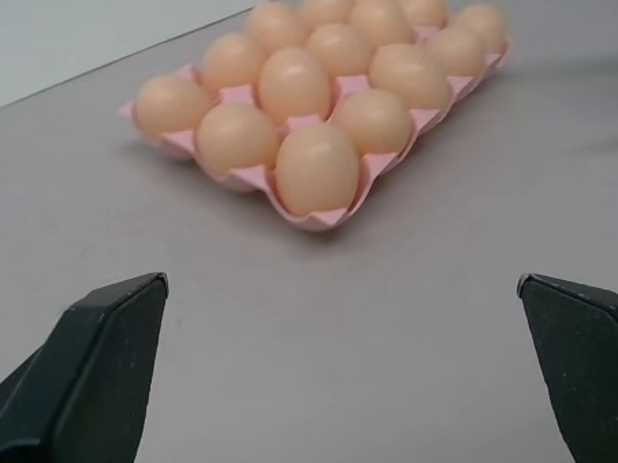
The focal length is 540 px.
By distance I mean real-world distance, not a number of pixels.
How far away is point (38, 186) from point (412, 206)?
0.639 feet

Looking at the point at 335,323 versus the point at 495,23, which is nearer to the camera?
the point at 335,323

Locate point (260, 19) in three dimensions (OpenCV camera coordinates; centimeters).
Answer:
(-2.9, -12.6, 32.6)

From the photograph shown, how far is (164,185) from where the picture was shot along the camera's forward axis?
0.284 m

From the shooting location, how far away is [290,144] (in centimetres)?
25.2

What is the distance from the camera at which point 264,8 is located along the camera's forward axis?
0.330 meters

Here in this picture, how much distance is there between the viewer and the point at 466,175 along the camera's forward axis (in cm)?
30.3

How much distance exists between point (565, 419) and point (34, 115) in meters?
0.329

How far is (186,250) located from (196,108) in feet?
0.243

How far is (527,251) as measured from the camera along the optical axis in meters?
0.261

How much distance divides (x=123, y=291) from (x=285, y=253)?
0.559 feet

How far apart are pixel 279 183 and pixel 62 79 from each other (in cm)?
19.5

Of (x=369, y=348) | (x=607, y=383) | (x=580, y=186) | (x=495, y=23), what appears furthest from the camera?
(x=495, y=23)

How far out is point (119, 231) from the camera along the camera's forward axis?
0.258 metres

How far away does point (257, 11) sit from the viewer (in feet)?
1.080

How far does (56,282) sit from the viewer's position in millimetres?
234

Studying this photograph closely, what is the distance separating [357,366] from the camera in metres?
0.211

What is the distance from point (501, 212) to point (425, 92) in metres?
0.074

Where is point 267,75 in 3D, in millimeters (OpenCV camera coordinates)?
(-22, -80, 281)

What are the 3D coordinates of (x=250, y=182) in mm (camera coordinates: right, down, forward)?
(-26, -22, 247)

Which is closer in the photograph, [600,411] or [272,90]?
[600,411]

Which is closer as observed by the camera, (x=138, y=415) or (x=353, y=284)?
(x=138, y=415)

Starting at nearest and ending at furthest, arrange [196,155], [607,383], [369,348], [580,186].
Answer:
[607,383] → [369,348] → [196,155] → [580,186]
